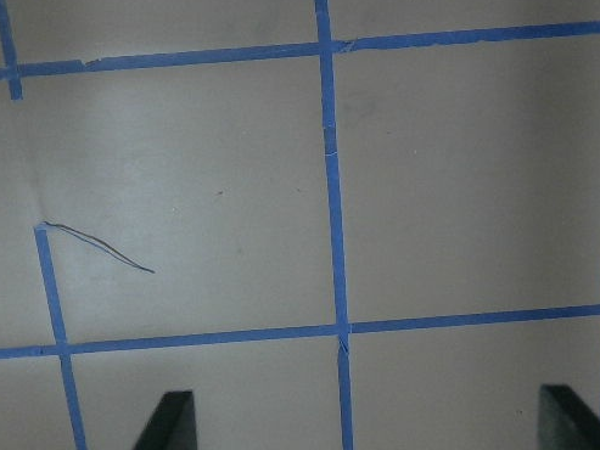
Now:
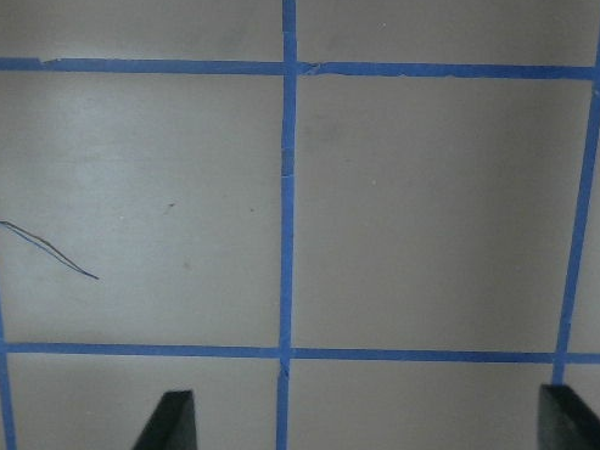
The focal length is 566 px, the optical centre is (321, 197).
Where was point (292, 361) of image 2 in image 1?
[351, 336]
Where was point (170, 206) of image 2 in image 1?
[219, 194]
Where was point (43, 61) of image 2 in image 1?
[85, 62]
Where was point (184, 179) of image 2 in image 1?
[230, 166]
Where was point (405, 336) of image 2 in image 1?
[458, 302]
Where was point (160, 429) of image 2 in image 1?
on the gripper
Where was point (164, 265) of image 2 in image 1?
[217, 253]
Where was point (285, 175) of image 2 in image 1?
[328, 154]
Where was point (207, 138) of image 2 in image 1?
[250, 123]
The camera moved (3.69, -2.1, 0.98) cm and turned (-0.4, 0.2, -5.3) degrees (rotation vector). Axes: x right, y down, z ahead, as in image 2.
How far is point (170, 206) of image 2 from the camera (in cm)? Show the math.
Match in image 1: (219, 194)
Lens distortion: small
Without the rotation = (219, 194) rotated by (0.4, -0.2, 5.3) degrees = (218, 181)
Parallax in x = 218 - 170 = 48 px
Pixels from centre = 218 - 321 = -103 px
Depth = (focal length * move right - pixels from centre * move ahead) / parallax = (566 * 3.69 - (-103) * 0.98) / 48 = (2088.54 - (-100.94)) / 48 = 2189.48 / 48 = 45.6 cm
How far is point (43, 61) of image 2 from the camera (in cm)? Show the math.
Match in image 1: (85, 62)
Lens distortion: small
Without the rotation = (85, 62) rotated by (0.4, -0.2, 5.3) degrees = (96, 36)
Parallax in x = 96 - 43 = 53 px
Pixels from centre = 96 - 321 = -225 px
Depth = (focal length * move right - pixels from centre * move ahead) / parallax = (566 * 3.69 - (-225) * 0.98) / 53 = (2088.54 - (-220.5)) / 53 = 2309.04 / 53 = 43.6 cm
